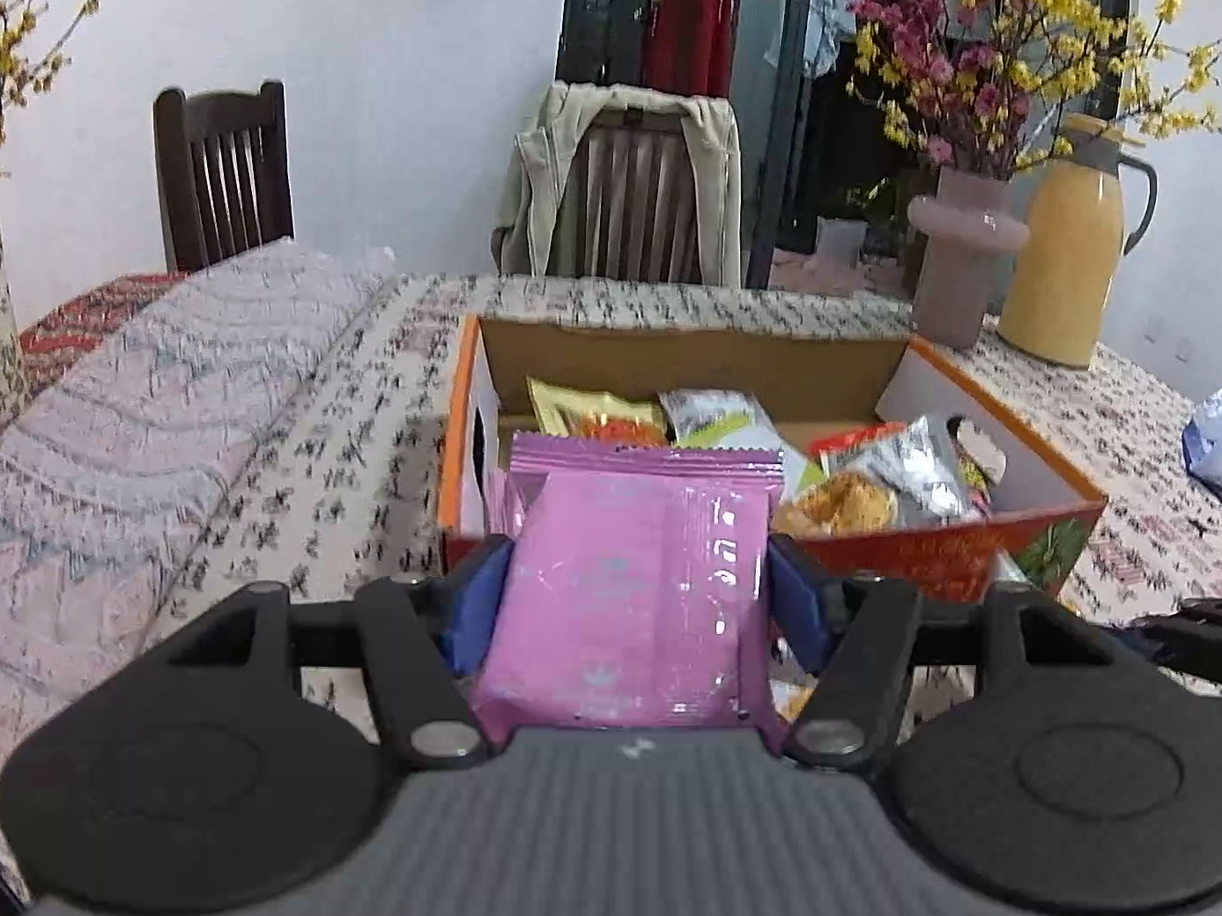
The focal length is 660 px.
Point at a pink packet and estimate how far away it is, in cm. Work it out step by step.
Location: (634, 586)
Edges: (505, 586), (763, 593)
Size in the image = √((763 - 505)² + (593 - 586)²) = 258 px
True size ≈ 5.1 cm
Depth = focal length · true size / size in the image = 660 · 5.1 / 258 = 13.0 cm
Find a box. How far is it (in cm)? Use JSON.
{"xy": [960, 559], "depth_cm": 26.6}
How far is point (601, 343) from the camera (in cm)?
43.5
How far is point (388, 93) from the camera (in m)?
1.606
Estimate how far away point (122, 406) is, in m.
0.344
